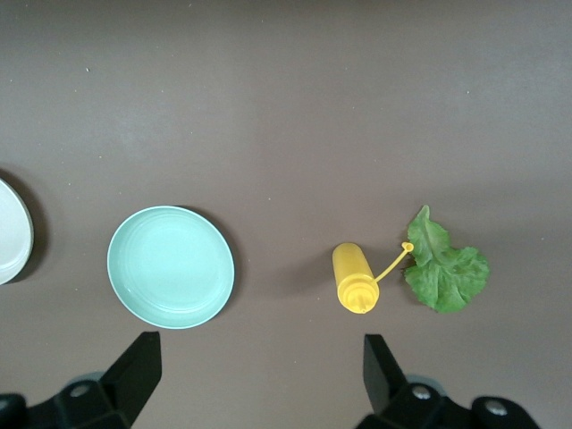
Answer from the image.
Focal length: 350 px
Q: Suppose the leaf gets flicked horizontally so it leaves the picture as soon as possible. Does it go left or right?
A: right
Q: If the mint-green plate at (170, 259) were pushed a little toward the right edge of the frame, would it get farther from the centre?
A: no
